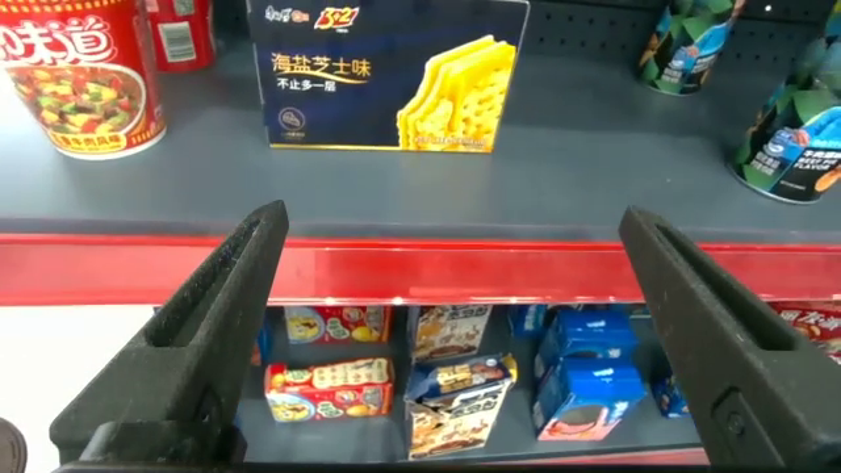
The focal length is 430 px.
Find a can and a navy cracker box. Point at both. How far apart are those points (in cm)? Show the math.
Can: pixel (690, 34), depth ≈ 39.3 cm
Navy cracker box: pixel (384, 71), depth ≈ 26.0 cm
Gap across the image ≈ 28.8 cm
Depth gap = 39.3 - 26.0 = 13.3 cm
Total distance = √(gap across the image² + depth gap²) = √(28.8² + 13.3²) = 31.7 cm
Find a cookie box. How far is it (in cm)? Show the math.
Pixel: (339, 389)
Edges: (266, 394), (392, 385)
Span in the image = √((392 - 266)² + (394 - 385)²) = 126 px
True span ≈ 14.7 cm
Distance from the camera = focal length · true span / span in the image = 430 · 14.7 / 126 = 50.2 cm
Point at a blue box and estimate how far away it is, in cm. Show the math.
Pixel: (591, 392)
Edges: (538, 398), (641, 398)
Span in the image = 641 - 538 = 103 px
True span ≈ 12.3 cm
Distance from the camera = focal length · true span / span in the image = 430 · 12.3 / 103 = 51.3 cm
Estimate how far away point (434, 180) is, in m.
0.280
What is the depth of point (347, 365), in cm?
52.8
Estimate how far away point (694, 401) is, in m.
0.091
